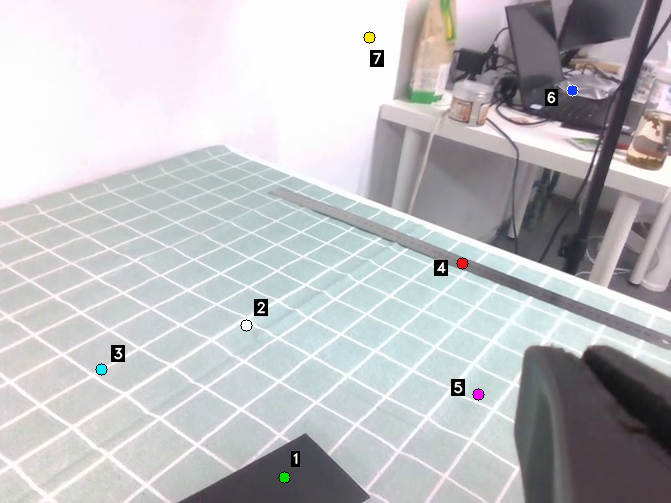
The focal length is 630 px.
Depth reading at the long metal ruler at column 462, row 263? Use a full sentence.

From the look of it, the long metal ruler at column 462, row 263 is 28.4 inches from the camera.

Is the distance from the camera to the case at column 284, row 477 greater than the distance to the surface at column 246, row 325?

No

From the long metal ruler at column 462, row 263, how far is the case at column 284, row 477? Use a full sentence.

Measured point to point, the long metal ruler at column 462, row 263 and the case at column 284, row 477 are 15.3 inches apart.

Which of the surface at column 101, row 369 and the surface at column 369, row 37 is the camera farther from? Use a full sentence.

Ranking the surface at column 101, row 369 and the surface at column 369, row 37 by depth, the farther comes out as the surface at column 369, row 37.

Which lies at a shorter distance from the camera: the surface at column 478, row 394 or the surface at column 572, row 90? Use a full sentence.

The nearer to the camera, of the surface at column 478, row 394 and the surface at column 572, row 90, is the surface at column 478, row 394.

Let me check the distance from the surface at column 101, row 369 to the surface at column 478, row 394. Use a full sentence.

The estimated distance from the surface at column 478, row 394 to the surface at column 101, row 369 is 12.1 inches.

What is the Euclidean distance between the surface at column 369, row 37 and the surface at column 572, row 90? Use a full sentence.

The Euclidean distance from the surface at column 369, row 37 to the surface at column 572, row 90 measures 22.6 inches.

